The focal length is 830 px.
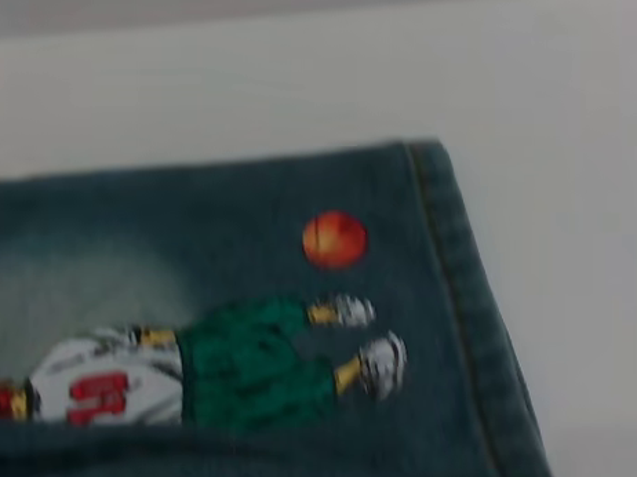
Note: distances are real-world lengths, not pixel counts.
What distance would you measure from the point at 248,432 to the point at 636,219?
17.6cm

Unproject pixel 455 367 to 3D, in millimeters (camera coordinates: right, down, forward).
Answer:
(47, 45, 287)

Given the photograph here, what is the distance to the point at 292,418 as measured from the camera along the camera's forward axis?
284mm

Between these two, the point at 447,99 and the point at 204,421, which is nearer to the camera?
the point at 204,421

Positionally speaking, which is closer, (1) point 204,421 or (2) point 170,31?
(1) point 204,421

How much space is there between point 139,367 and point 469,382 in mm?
118

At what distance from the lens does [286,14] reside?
451mm

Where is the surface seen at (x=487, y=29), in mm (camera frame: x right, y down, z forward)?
(87, -108, 425)

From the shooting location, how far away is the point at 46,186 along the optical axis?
1.211 ft

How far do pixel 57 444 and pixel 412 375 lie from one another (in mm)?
117

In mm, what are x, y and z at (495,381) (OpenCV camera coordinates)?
(60, 48, 280)

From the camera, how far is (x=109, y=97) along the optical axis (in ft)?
1.381

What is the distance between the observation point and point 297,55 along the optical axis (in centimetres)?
42.8

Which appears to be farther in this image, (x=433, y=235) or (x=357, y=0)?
(x=357, y=0)

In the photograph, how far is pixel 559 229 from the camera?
1.099 ft

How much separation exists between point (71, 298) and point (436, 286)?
0.463ft

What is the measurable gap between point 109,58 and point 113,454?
0.241 meters

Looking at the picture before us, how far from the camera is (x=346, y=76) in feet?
1.354

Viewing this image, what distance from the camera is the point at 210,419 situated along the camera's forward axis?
0.289m

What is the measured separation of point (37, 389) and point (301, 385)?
3.73 inches

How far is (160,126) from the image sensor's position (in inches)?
15.84
